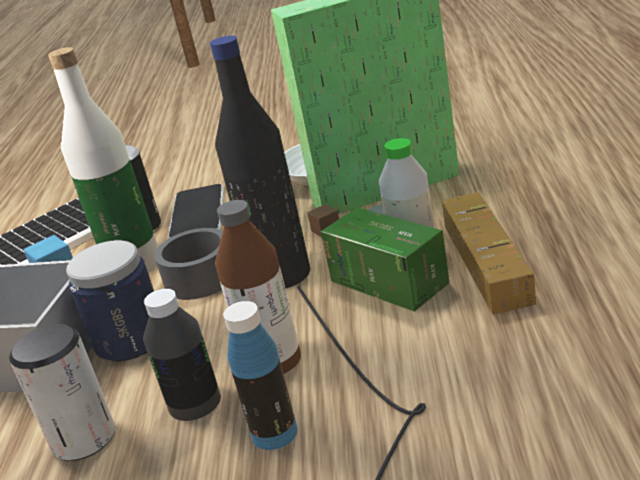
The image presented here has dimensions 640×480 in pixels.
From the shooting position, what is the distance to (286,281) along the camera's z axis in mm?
1028

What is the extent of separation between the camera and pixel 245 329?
734 mm

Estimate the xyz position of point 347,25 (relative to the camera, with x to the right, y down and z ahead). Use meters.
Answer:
(0.034, -0.268, 1.064)

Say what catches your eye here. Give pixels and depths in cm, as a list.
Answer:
- can [63,391]: 78.8 cm
- phone [196,209]: 125.3 cm

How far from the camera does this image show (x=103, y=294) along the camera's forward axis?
91.2 centimetres

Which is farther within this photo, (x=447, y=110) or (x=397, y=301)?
(x=447, y=110)

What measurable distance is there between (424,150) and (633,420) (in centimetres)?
53.2

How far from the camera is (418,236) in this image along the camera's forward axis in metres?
0.939

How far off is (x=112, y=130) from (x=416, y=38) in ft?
1.324

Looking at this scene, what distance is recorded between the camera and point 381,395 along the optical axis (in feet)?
2.702

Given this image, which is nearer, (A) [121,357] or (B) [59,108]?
(A) [121,357]

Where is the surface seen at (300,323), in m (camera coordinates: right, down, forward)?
(-0.022, 0.094, 0.962)

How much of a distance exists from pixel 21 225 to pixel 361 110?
0.561 meters

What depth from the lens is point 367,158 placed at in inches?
45.34

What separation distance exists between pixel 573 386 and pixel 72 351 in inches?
18.28

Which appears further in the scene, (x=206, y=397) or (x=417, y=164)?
(x=417, y=164)

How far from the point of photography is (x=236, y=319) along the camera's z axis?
0.732 metres

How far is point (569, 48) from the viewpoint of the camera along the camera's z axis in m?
1.573
